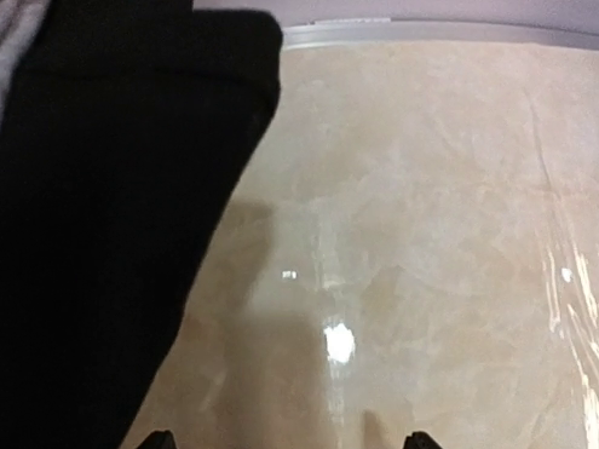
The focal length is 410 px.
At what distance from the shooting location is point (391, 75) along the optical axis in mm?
185

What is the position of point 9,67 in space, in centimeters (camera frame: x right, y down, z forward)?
(-5.7, -3.2, 6.3)

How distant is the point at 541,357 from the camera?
0.14 m

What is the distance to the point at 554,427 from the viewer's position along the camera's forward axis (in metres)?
0.13

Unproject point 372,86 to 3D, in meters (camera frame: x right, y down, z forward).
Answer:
(0.034, -0.064, 0.183)

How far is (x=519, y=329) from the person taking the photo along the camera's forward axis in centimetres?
14.7

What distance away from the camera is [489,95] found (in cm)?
18.2

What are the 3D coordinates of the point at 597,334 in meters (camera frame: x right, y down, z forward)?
(0.132, 0.047, 0.145)

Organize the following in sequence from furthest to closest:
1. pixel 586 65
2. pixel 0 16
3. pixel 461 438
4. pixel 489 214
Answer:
1. pixel 586 65
2. pixel 489 214
3. pixel 461 438
4. pixel 0 16

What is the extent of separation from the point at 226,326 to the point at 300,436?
0.164 ft

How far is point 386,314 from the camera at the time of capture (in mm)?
151

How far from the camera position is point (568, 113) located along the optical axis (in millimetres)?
179

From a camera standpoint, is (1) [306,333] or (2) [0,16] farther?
(1) [306,333]

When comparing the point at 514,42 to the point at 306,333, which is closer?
the point at 306,333

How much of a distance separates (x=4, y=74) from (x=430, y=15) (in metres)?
0.21

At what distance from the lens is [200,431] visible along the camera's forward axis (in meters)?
0.14

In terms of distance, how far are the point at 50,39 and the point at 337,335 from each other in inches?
5.16

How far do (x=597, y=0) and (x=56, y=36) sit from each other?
0.908ft

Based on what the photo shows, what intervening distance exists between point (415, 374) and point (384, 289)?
0.04 metres

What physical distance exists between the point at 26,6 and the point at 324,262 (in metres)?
0.13

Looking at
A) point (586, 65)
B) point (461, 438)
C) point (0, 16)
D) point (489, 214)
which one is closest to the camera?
point (0, 16)

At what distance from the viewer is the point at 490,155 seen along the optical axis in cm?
17.1

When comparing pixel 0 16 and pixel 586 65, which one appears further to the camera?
pixel 586 65
